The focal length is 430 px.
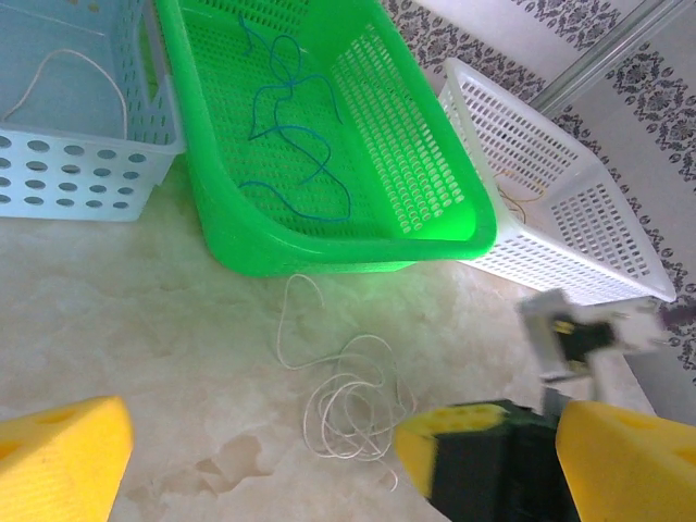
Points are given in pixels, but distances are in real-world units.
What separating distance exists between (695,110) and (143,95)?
2.397ft

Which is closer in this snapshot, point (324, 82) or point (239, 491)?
point (239, 491)

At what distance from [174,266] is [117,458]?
21.3 centimetres

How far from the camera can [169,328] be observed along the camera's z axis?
0.266 m

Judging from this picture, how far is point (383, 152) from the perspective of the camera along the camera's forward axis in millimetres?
453

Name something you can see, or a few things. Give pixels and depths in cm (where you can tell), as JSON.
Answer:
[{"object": "pale strand", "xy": [96, 65]}, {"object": "blue cable", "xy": [281, 128]}, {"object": "pale white cable", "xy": [343, 404]}, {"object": "green basket", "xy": [327, 253], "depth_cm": 24.0}]

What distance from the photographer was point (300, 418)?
0.934 feet

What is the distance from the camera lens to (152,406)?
0.784 feet

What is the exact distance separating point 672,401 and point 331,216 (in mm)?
593

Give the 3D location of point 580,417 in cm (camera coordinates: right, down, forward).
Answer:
(4.9, 3.1, 8.7)

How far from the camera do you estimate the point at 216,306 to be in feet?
0.959

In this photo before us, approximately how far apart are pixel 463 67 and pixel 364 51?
0.126 meters

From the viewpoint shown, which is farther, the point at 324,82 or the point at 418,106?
the point at 324,82

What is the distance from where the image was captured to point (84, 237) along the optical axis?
26.5 centimetres

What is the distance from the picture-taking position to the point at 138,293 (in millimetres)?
267

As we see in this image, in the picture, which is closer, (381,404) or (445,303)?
(381,404)

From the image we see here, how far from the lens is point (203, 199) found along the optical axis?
0.913 feet

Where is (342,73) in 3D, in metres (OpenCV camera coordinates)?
(0.001, -0.224, 0.499)
